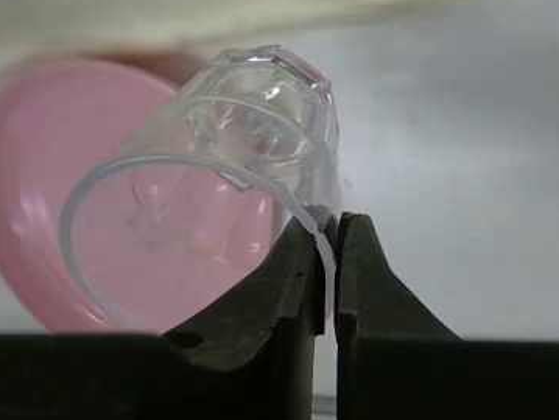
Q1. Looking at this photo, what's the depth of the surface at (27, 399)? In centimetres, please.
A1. 3.4cm.

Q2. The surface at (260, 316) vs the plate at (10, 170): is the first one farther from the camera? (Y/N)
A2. N.

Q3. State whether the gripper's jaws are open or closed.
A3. Closed, or nearly so

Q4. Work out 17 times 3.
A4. 51

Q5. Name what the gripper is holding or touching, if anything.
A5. A clear plastic cup

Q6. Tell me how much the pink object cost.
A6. I can't tell from the photo what the pink object cost.

